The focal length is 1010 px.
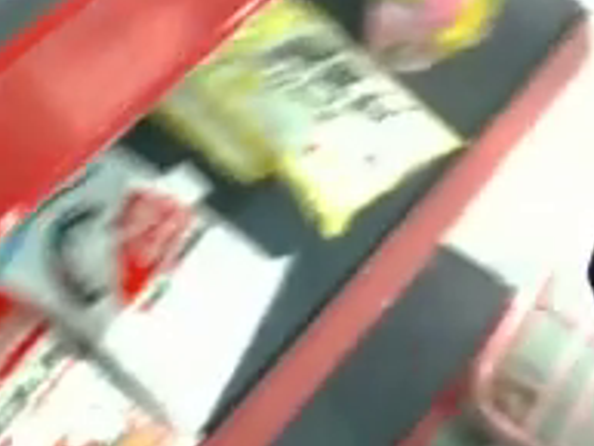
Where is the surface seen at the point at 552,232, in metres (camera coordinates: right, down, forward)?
(0.303, 0.015, 1.281)

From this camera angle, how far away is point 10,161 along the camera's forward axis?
0.250m

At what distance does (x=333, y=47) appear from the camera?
80.2cm

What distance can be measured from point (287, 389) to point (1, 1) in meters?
0.471

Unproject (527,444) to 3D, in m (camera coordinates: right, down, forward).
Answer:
(0.237, 0.234, 1.088)

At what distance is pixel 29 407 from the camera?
582 millimetres

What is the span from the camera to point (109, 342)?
2.037ft

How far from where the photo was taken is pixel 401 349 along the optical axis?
113.3 cm

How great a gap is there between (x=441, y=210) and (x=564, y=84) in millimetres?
178

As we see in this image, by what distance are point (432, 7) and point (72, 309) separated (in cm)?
35.8

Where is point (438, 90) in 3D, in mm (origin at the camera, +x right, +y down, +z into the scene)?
(106, -101, 815)

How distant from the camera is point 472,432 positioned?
3.823 ft

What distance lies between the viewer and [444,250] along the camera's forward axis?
120.9cm

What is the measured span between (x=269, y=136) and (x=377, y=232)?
4.06 inches

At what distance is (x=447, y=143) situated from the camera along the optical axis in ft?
2.545

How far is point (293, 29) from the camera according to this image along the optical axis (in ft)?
2.653
